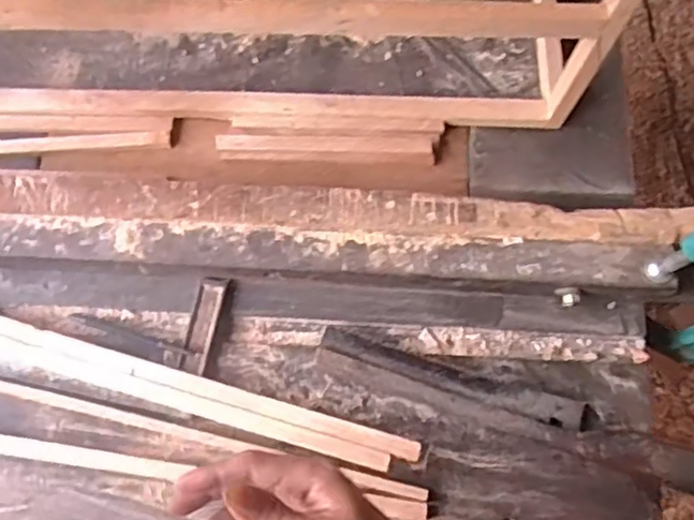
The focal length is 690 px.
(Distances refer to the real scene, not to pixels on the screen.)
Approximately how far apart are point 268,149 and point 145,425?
0.976 ft

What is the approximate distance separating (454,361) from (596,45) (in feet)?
1.007

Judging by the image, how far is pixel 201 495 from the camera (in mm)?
390

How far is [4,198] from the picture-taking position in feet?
2.111

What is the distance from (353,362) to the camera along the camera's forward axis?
25.55 inches

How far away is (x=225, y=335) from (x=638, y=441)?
0.391m

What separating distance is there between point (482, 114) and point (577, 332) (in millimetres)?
244

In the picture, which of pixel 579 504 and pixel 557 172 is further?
pixel 557 172

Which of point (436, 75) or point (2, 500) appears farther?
point (436, 75)

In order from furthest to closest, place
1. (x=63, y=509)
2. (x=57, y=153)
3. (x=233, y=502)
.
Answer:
1. (x=57, y=153)
2. (x=63, y=509)
3. (x=233, y=502)

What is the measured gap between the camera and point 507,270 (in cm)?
64.7

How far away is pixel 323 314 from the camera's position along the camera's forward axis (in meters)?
0.679

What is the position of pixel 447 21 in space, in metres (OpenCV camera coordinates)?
(0.082, -0.195, 0.575)

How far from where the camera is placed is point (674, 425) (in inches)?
52.27

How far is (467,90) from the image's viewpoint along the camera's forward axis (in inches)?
29.84

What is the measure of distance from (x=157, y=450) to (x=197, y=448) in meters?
0.039

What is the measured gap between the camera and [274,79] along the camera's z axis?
756mm

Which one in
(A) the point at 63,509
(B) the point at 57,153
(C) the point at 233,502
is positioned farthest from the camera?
(B) the point at 57,153

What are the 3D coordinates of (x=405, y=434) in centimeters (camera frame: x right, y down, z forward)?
(5.4, 16.2, 64.3)

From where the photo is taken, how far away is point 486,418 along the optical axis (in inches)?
25.35

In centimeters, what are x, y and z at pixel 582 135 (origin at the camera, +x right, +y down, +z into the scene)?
(24.7, -13.1, 74.3)

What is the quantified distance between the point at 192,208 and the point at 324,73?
0.229 meters
